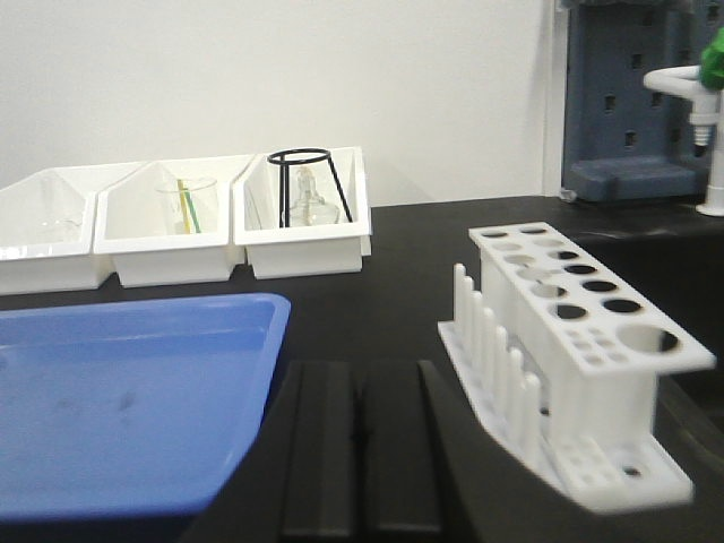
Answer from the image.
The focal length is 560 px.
| viewer distance to the point at (492, 179) | 905 millimeters |
| depth reading for the point at (86, 78) | 846 millimeters |
| the point at (41, 516) z-depth | 312 millimeters |
